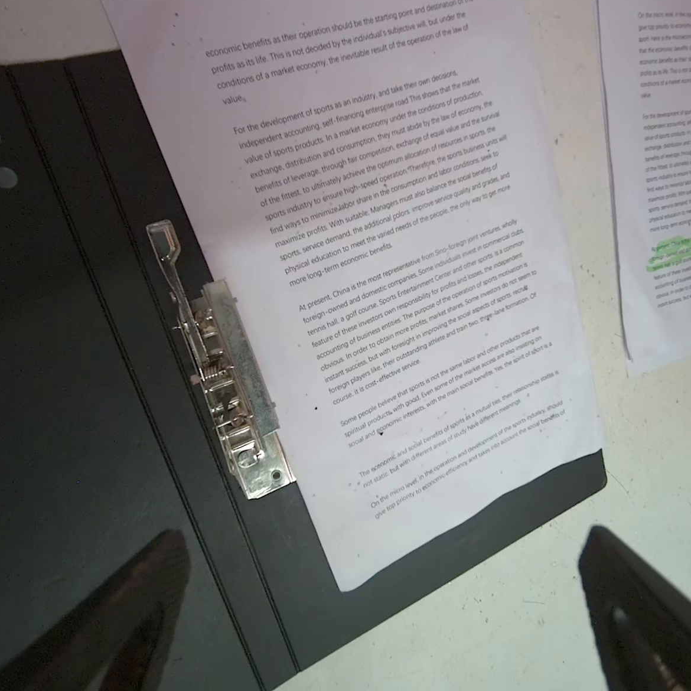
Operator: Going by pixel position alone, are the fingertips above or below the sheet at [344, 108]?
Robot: below
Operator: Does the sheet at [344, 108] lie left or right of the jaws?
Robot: left
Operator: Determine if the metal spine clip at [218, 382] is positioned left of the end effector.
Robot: yes
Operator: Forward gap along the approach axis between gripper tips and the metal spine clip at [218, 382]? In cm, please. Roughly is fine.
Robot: 10 centimetres
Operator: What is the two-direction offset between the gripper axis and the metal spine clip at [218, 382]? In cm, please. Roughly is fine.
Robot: 8 centimetres to the left, then 2 centimetres down
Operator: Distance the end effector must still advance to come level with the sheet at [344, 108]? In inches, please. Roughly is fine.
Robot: 7 inches
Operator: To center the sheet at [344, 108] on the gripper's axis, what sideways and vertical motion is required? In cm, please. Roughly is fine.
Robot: 1 centimetre to the left, then 9 centimetres up
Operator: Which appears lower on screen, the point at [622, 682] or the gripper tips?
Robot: the point at [622, 682]
